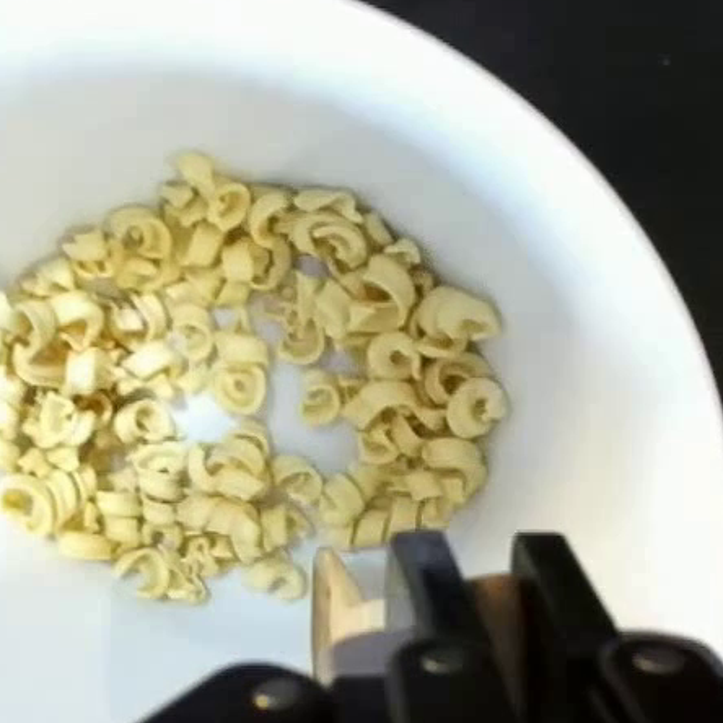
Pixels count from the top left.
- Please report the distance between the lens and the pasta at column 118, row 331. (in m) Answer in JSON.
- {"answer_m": 0.43}
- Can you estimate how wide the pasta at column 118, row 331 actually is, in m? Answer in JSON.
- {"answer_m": 0.18}
